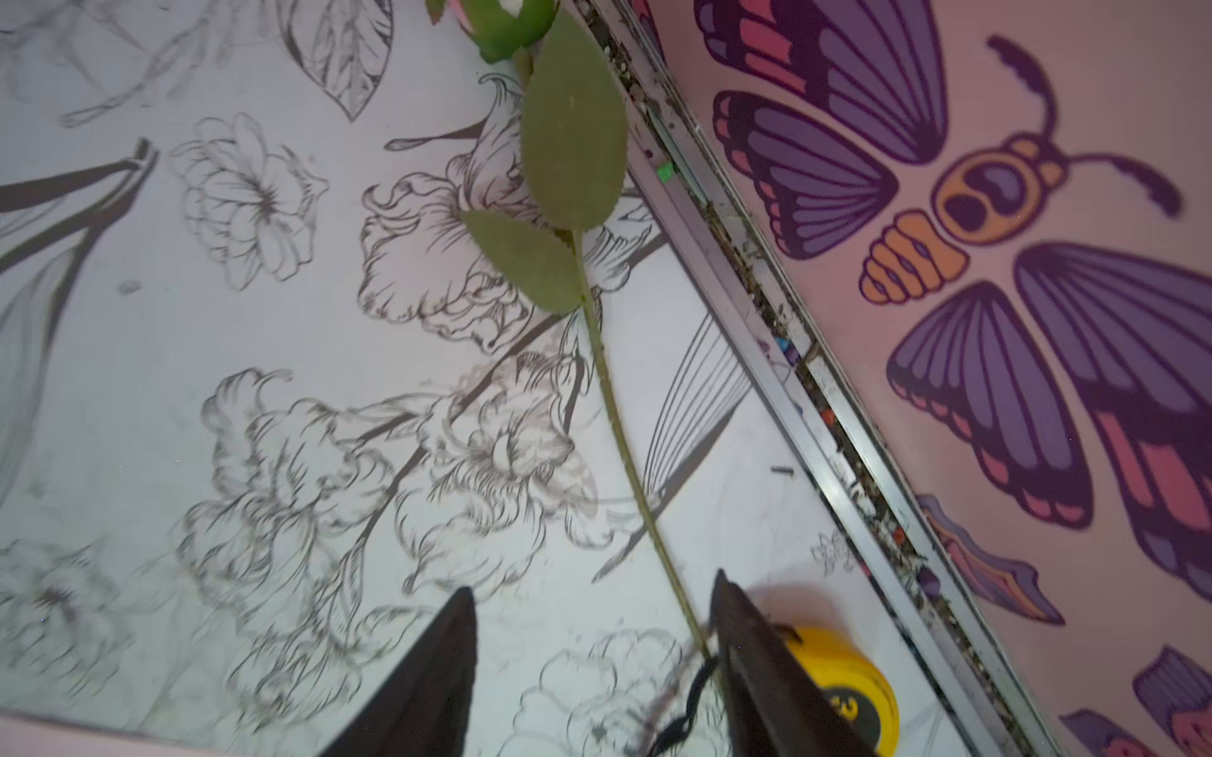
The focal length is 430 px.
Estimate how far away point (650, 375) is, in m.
0.189
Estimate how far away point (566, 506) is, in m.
0.188
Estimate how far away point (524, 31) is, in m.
0.157
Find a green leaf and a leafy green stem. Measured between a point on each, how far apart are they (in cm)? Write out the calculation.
Green leaf: at (574, 117), depth ≈ 15.9 cm
Leafy green stem: at (587, 290), depth ≈ 18.3 cm
Offset in the image plane ≈ 5.7 cm
Depth offset = 18.3 - 15.9 = 2.4 cm
Total distance = √(offset in the image plane² + depth offset²) = √(5.7² + 2.4²) = 6.2 cm
